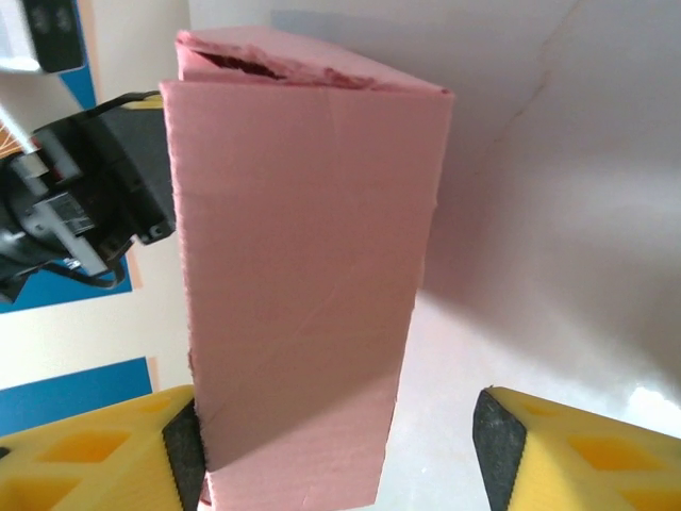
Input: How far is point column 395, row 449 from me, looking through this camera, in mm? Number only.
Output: 202
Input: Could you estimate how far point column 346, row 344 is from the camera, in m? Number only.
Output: 0.083
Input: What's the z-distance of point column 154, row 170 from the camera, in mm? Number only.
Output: 186
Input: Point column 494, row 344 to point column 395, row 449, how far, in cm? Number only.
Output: 10.0
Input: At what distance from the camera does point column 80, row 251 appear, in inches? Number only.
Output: 7.2
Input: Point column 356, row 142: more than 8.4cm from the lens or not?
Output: No.
